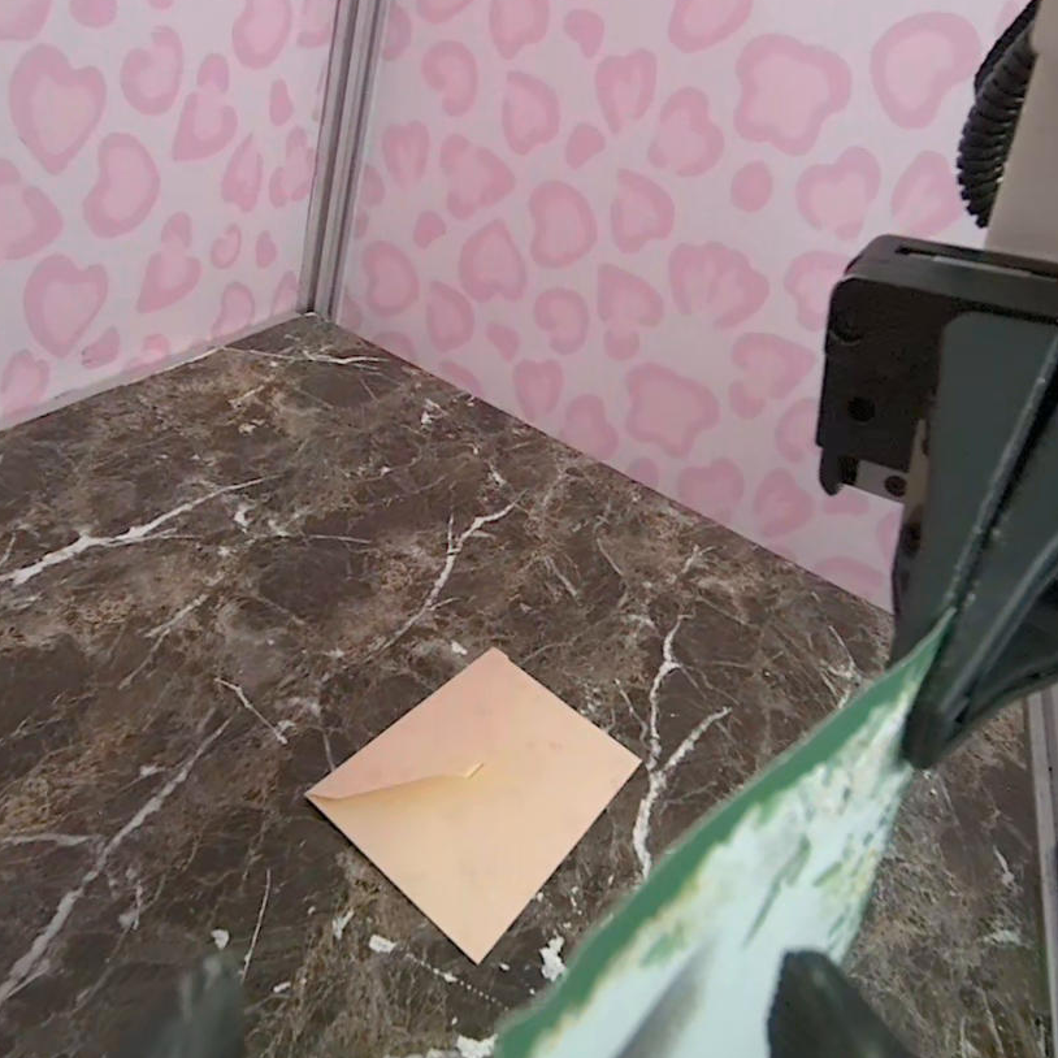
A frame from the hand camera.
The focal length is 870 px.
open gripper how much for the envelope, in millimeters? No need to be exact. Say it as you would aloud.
One hundred twelve millimetres.

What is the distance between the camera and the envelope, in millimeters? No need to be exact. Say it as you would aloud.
Four hundred seventy-two millimetres.

